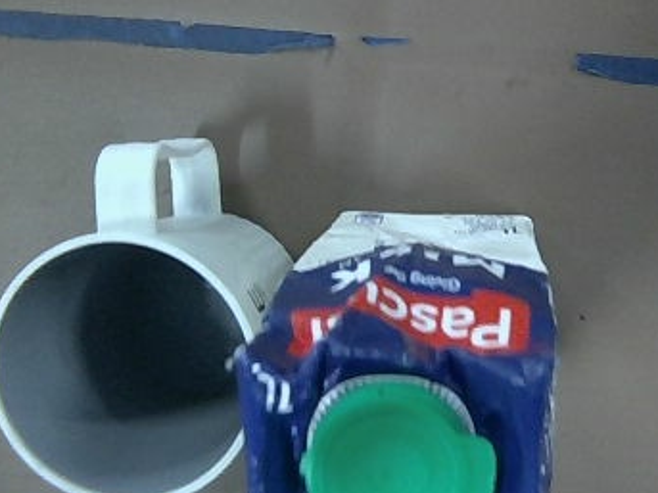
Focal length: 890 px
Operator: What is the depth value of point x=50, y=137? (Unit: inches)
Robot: Point x=50, y=137 sits about 14.1 inches away.
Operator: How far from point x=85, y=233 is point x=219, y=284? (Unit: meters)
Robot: Roughly 0.120 meters.
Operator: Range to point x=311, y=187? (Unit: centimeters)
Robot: Roughly 34.7 centimeters.
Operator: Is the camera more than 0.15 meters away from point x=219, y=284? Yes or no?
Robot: yes
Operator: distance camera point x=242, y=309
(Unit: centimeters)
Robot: I'd say 26.2 centimeters.
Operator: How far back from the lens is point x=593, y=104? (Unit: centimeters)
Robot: About 32.6 centimeters from the camera.
